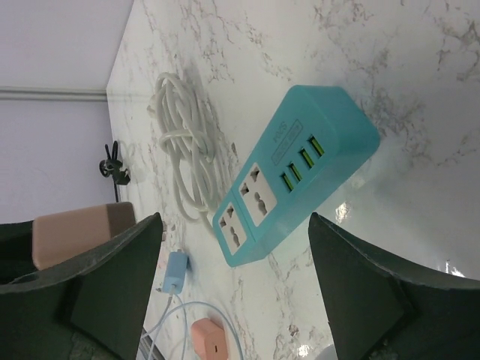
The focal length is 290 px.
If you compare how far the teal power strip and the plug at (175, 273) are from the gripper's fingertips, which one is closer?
the teal power strip
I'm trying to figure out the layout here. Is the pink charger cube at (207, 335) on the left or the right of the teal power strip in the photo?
left
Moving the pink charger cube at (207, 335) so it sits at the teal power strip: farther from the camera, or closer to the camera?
closer
